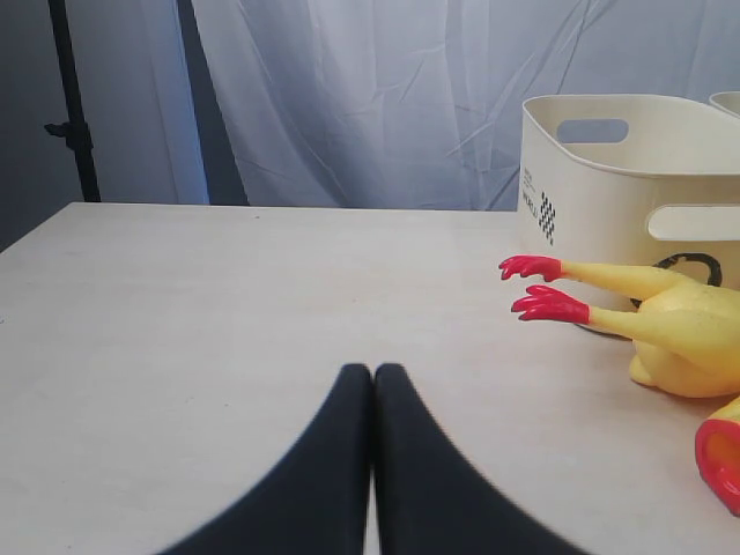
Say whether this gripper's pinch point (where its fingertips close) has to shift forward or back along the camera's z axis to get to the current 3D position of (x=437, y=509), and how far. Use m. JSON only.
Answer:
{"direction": "back", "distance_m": 0.052}

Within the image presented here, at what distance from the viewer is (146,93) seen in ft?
3.328

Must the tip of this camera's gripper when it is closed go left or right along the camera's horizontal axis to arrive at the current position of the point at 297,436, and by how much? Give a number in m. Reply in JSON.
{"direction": "left", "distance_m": 0.048}

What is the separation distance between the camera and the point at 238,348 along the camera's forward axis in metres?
0.456

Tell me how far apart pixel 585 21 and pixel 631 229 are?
421 millimetres

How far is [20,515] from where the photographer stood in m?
0.322

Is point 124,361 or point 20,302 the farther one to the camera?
point 20,302

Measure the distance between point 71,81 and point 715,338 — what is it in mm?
768

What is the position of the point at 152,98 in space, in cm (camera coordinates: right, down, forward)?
(-38.5, -27.2, 102.0)

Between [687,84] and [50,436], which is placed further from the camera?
[687,84]

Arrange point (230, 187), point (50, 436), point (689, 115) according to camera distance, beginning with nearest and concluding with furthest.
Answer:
point (50, 436)
point (689, 115)
point (230, 187)

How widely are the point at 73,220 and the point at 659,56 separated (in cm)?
75.1

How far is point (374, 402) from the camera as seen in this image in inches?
3.82

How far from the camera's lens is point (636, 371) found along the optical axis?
1.338ft

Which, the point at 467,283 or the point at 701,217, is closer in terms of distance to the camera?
the point at 701,217

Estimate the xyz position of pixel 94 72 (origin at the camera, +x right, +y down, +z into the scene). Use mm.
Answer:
(-466, -304, 976)

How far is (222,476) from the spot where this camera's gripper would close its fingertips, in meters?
0.264

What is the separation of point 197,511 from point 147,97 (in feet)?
2.835

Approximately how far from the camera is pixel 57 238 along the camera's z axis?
632 mm

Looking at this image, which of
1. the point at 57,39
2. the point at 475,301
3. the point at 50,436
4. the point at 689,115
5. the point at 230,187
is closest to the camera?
the point at 50,436

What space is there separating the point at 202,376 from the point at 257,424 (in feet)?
0.230

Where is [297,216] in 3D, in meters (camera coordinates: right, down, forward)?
(-0.085, -0.042, 0.682)

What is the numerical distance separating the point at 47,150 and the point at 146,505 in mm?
817

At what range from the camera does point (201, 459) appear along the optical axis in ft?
1.170

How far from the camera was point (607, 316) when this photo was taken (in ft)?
1.154

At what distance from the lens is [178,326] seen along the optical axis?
48.4cm

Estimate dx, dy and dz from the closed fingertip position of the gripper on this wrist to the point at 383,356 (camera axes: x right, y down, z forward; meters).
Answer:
(0.010, 0.050, 0.325)
